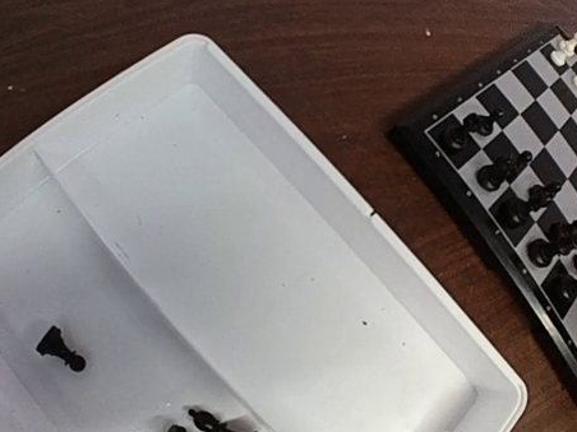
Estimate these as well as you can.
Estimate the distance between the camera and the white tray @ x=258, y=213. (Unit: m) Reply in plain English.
The depth of the white tray @ x=258, y=213 is 0.230 m.
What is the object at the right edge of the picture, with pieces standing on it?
A chessboard
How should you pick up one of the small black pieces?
Gently, gripping around its body
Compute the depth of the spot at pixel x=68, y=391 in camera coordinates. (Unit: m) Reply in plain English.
The spot at pixel x=68, y=391 sits 0.176 m from the camera.
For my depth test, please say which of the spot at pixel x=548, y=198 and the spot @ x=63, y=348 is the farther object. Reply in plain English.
Comparing how far the spot at pixel x=548, y=198 and the spot @ x=63, y=348 are from the camera, the farther is the spot at pixel x=548, y=198.
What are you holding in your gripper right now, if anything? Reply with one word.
Nothing
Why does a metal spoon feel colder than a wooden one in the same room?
Metal conducts heat away from your hand faster than wood does.
